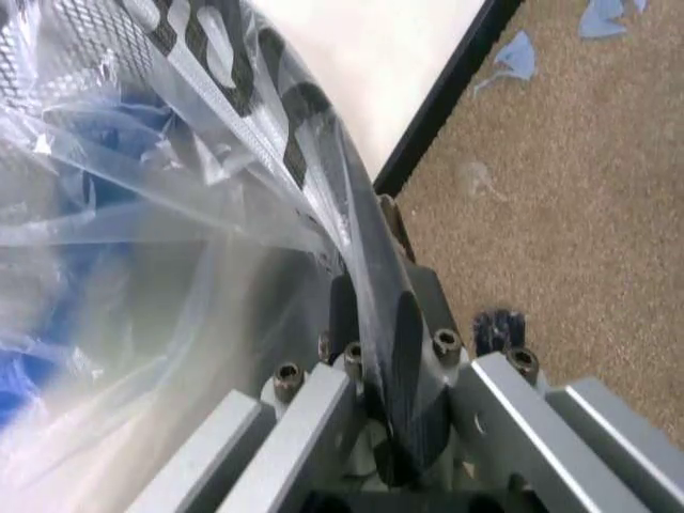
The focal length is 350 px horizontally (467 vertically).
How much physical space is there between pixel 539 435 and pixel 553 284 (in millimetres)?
372

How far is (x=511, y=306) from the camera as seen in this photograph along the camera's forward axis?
0.40 metres

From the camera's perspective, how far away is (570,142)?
385 millimetres

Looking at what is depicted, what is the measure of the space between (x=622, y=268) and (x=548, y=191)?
93mm

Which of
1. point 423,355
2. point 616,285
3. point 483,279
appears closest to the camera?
point 423,355

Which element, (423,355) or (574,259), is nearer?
(423,355)

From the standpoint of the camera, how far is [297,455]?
0.06 metres

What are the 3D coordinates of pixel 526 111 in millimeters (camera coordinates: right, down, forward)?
(227, -133, 419)

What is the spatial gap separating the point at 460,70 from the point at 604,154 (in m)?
0.18

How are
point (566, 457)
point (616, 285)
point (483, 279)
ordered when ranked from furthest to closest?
1. point (483, 279)
2. point (616, 285)
3. point (566, 457)

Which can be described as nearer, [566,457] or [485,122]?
[566,457]

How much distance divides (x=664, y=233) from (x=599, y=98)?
124mm

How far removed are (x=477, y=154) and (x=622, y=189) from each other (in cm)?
15.6

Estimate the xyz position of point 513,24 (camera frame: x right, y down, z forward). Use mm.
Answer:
(222, -223, 438)

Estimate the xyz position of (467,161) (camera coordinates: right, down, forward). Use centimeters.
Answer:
(17.0, -9.5, 45.9)

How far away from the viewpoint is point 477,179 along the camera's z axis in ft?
1.47

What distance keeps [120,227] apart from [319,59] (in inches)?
9.73

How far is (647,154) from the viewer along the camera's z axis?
34.1cm

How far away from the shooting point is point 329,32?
35.2 cm

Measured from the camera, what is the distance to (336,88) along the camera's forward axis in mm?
390

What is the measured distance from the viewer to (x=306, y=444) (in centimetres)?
6.6

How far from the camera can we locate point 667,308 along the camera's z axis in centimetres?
31.7

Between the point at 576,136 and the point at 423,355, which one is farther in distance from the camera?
the point at 576,136
